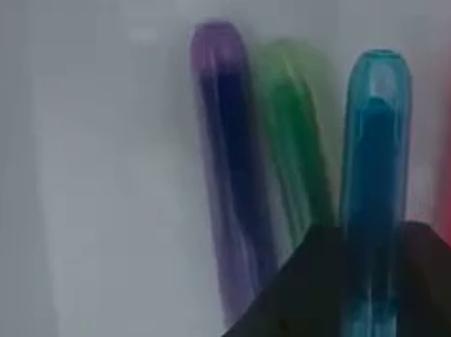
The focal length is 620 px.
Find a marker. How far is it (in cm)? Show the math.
Location: (243, 241)
Edge pixels: (207, 174), (259, 168)
Size in the image = sqrt((259 - 207)^2 + (174 - 168)^2) = 52 px
True size ≈ 1.1 cm
Distance from the camera = focal length * true size / size in the image = 620 * 1.1 / 52 = 13.1 cm
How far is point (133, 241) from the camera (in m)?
0.127
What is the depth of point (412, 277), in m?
0.084
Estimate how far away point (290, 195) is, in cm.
12.0
